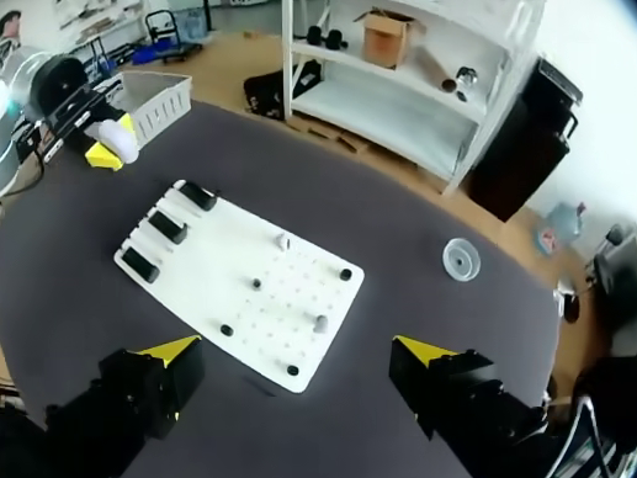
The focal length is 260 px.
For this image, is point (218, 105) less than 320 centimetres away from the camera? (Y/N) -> Y
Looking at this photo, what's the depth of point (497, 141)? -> 125.6 centimetres
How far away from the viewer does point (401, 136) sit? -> 142.9 centimetres
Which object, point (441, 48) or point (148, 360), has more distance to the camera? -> point (441, 48)
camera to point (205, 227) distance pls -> 31.3 centimetres
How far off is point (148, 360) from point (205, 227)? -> 27.1 centimetres
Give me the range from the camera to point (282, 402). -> 22.9 centimetres
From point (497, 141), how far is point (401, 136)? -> 63.8 centimetres
